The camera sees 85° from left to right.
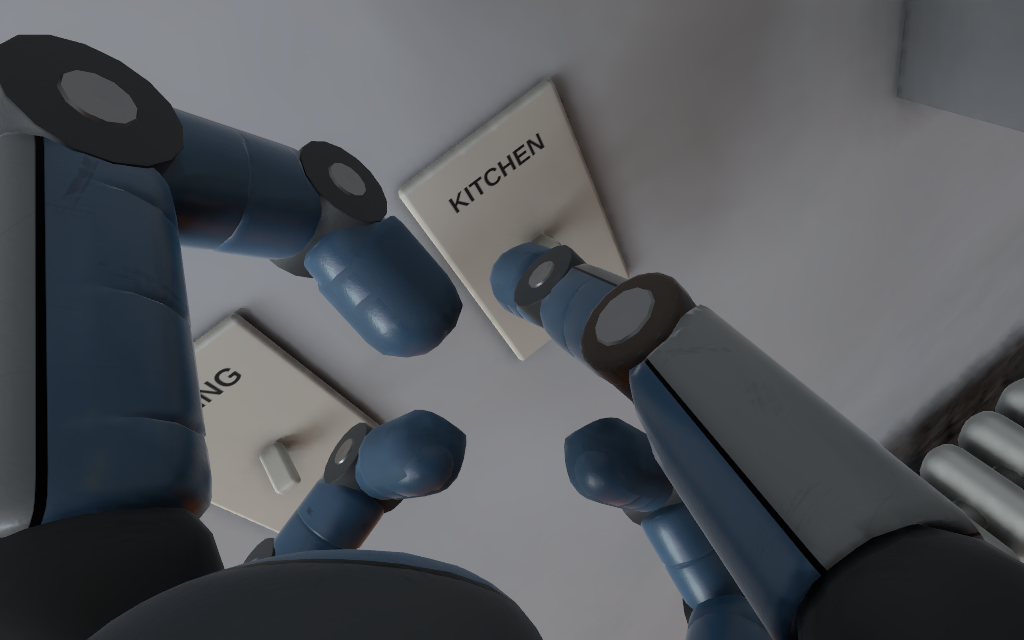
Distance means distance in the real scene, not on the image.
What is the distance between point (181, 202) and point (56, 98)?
18 millimetres

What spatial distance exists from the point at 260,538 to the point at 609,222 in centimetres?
22.2

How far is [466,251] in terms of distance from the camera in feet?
0.736

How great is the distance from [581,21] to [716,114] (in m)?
0.089

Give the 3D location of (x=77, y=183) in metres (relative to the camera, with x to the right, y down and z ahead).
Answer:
(-0.050, -0.016, 0.065)

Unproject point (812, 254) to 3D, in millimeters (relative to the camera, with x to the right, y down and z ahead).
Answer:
(194, -42, 362)

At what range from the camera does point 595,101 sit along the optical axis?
8.68 inches

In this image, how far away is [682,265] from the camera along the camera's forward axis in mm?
304

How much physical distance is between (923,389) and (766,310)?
41.1 centimetres

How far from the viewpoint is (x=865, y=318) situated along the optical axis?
0.456 metres

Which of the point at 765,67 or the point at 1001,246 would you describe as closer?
the point at 765,67

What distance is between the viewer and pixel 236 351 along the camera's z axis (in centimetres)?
20.0

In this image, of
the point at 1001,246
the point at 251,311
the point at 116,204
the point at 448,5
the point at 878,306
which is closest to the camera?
the point at 116,204

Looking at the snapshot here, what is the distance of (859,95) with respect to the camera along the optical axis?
0.971 feet

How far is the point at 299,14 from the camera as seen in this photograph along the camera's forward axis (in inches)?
6.23

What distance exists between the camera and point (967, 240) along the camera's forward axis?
46.7 cm

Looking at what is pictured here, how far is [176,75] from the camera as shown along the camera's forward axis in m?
0.152

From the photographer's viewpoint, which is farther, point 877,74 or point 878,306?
point 878,306

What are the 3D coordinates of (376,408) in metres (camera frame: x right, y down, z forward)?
(-0.062, 0.040, 0.254)

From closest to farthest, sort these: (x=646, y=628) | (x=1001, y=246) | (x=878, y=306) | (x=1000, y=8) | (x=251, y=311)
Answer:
(x=251, y=311) < (x=1000, y=8) < (x=878, y=306) < (x=1001, y=246) < (x=646, y=628)

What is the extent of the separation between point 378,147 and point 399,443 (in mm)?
104

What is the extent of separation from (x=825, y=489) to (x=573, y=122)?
18.9 cm

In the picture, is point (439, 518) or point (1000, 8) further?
point (439, 518)
